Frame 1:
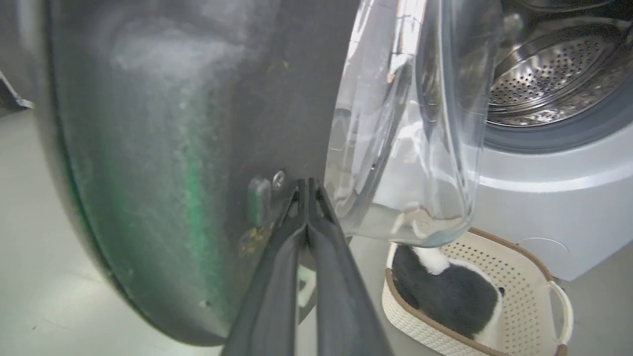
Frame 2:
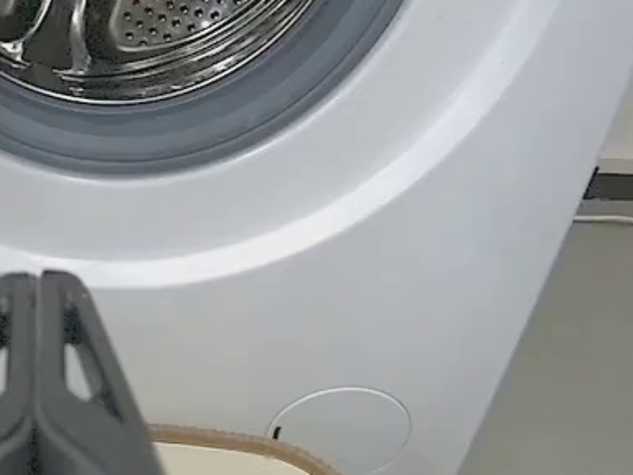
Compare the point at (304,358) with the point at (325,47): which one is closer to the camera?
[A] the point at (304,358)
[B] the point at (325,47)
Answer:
B
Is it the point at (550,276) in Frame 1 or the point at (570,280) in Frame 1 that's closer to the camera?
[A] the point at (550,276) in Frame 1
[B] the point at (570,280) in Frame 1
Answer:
A
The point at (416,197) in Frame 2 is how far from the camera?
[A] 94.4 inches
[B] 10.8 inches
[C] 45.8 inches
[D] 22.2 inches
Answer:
D
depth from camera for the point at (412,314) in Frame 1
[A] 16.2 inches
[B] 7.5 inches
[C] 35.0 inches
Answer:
A
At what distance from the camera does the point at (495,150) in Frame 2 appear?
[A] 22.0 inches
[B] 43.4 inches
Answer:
A
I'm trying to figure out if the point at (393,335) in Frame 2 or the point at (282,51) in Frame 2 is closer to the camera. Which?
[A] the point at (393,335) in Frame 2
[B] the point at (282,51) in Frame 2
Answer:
B
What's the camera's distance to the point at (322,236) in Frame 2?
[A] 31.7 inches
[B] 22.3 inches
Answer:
B
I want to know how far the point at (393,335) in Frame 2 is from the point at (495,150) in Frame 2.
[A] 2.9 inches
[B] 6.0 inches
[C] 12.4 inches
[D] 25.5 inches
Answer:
B
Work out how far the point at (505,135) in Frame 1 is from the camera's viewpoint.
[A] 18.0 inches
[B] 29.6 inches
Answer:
A
